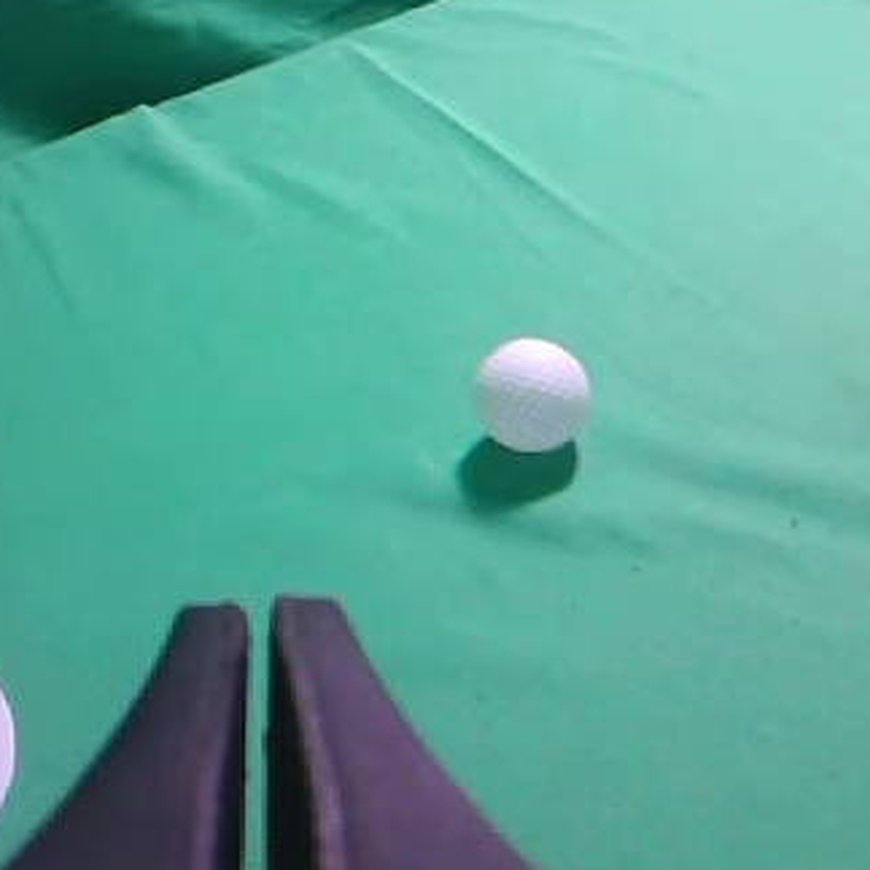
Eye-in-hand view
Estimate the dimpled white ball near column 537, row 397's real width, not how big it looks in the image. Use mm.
36 mm
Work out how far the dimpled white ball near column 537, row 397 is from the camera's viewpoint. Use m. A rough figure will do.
0.45 m
